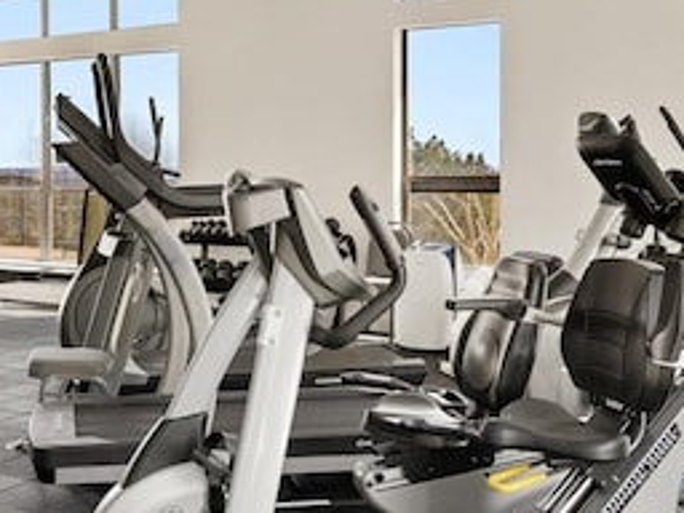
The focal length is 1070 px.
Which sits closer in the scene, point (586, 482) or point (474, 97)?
point (586, 482)

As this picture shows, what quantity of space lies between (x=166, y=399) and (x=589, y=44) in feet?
14.6

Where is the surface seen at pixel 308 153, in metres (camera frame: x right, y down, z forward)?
(-0.28, -0.83, 8.56)

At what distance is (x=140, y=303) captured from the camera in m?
4.44

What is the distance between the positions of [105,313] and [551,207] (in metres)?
3.73

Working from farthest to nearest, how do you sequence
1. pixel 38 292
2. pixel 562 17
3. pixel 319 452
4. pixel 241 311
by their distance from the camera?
pixel 38 292 > pixel 562 17 > pixel 319 452 > pixel 241 311

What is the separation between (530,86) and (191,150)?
3.09 m

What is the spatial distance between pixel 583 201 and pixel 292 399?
5.72 m

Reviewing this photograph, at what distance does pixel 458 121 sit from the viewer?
8.08 m

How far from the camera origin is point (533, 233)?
766cm

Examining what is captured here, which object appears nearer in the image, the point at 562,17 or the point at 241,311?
the point at 241,311

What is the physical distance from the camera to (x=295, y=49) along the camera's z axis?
28.1 feet

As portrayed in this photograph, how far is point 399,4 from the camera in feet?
26.6

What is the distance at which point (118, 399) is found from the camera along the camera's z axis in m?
4.29

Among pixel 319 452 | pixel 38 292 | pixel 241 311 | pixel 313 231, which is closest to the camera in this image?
pixel 313 231

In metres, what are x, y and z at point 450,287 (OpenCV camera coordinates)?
(0.72, 0.20, 7.44)

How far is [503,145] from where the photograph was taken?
7.75 m

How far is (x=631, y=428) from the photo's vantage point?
8.90ft

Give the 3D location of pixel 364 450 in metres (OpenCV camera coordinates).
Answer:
(0.07, 0.68, 3.83)

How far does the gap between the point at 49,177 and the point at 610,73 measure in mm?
5649

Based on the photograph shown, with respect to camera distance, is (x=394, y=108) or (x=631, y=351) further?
(x=394, y=108)

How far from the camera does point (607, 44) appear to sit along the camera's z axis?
733 centimetres

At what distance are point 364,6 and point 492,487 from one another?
5.94m
